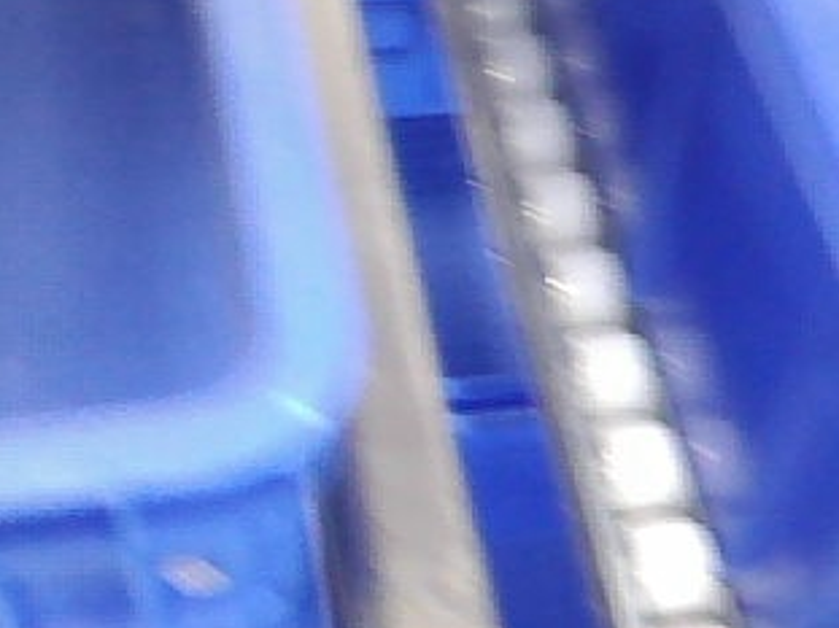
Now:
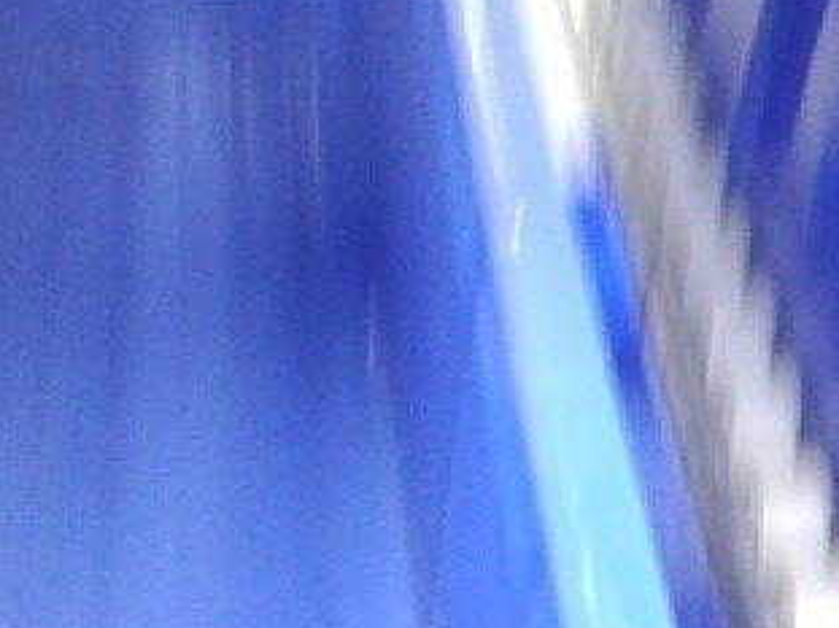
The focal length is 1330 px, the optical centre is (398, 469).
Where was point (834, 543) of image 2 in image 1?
[587, 194]
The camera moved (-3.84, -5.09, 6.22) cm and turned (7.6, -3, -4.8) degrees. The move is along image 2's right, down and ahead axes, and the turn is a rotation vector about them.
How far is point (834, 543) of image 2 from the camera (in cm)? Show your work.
Same point in image 1: (587, 194)
Lens distortion: small
Without the rotation = (587, 194) rotated by (-7.6, 3, 4.8) degrees = (670, 392)
Parallax in x = 670 - 834 = -164 px
Pixels from centre = 670 - 398 = 272 px
Depth = (focal length × move right - pixels from centre × move ahead) / parallax = (1330 × (-3.84) - 272 × 6.22) / (-164) = (-5107.2 - 1691.84) / (-164) = -6799.04 / (-164) = 41.5 cm
